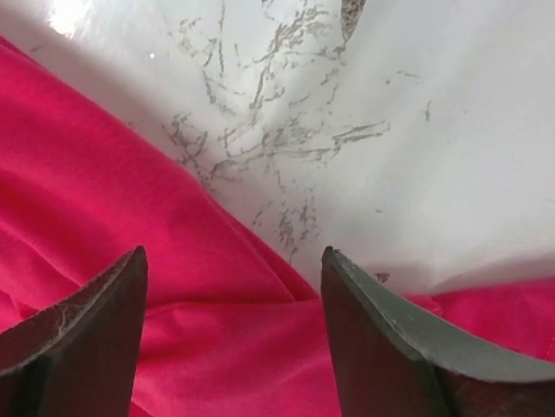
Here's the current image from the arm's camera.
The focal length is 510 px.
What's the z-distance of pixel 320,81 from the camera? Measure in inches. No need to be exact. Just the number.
6
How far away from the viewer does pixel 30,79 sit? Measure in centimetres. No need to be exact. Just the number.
15
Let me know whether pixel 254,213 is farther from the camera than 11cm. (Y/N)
Y.
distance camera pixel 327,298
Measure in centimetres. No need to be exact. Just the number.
14
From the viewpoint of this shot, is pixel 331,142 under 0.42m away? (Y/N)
Y.
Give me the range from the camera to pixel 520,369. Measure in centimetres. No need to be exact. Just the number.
7
